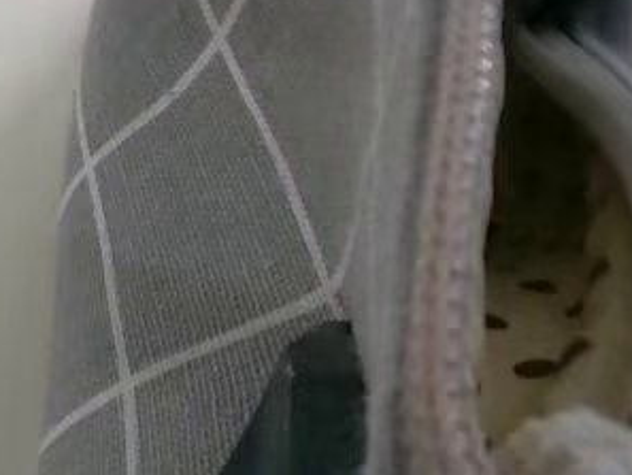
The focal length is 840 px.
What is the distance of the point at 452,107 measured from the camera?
6.4cm

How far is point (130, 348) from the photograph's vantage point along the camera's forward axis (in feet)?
0.384

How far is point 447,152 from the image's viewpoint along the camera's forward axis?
6.3 cm

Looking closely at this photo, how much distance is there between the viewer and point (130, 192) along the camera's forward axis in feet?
0.426

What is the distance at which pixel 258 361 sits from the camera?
10.1cm

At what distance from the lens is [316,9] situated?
0.355 feet

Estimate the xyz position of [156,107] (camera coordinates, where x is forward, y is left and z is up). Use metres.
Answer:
(0.134, 0.025, 0.020)

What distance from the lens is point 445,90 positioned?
0.212ft

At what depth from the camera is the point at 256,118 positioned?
0.116 meters

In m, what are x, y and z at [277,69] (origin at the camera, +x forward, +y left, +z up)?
(0.115, 0.005, 0.022)

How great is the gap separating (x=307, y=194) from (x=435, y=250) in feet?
0.152

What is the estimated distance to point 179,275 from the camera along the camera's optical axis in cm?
11.6

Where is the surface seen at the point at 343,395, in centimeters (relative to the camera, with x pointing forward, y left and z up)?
(7.0, -0.2, -1.3)
